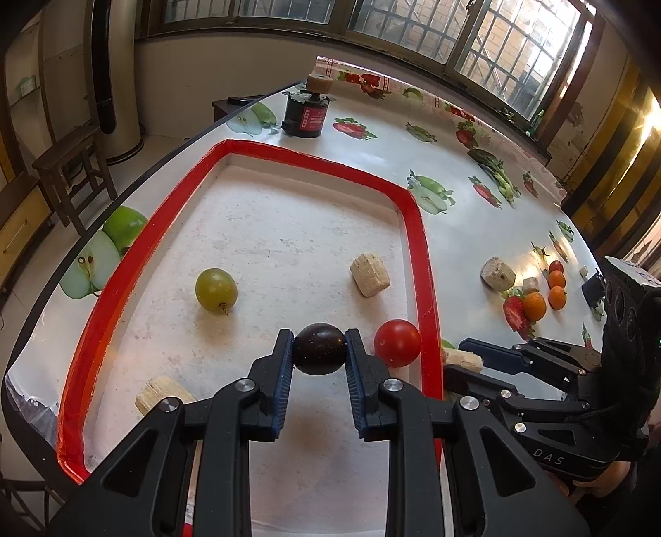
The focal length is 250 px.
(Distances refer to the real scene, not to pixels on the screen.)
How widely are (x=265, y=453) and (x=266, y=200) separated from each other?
200 millimetres

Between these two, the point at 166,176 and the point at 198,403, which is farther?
the point at 166,176

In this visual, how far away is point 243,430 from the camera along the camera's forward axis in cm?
6.5

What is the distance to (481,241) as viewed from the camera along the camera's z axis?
0.283m

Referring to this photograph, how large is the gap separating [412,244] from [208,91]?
66.37 inches

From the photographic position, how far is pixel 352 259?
208 mm

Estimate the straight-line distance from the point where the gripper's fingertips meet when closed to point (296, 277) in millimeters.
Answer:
63

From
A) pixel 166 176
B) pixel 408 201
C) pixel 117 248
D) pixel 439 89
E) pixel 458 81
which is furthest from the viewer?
pixel 439 89

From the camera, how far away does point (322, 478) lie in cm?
11.0

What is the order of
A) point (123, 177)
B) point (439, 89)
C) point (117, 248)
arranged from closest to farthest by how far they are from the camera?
point (117, 248)
point (439, 89)
point (123, 177)

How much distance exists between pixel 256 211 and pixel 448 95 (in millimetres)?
1348

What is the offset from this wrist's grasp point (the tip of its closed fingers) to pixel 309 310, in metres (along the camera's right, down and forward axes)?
(-0.006, -0.008, 0.041)

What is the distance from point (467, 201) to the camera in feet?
1.101

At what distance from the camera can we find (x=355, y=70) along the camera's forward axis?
41.0 centimetres

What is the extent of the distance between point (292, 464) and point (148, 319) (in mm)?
125

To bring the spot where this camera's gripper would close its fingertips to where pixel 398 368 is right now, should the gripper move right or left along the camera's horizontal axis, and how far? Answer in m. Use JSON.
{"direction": "right", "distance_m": 0.057}

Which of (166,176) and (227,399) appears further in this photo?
(166,176)

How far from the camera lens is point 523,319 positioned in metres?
0.226

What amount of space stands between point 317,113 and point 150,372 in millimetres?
339

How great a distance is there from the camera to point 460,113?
438 millimetres

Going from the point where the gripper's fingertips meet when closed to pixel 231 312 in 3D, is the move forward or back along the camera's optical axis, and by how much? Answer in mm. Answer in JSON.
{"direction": "forward", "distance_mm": 25}

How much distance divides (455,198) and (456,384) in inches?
11.38

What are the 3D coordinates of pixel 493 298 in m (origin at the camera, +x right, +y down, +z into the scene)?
(0.194, 0.030, 0.231)

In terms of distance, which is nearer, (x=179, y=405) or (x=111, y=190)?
(x=179, y=405)

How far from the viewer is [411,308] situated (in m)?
0.191

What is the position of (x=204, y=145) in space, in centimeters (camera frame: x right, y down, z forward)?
(-12.3, -13.6, 23.2)

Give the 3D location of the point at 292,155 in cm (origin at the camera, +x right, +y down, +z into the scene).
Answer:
(-2.5, -11.5, 23.4)
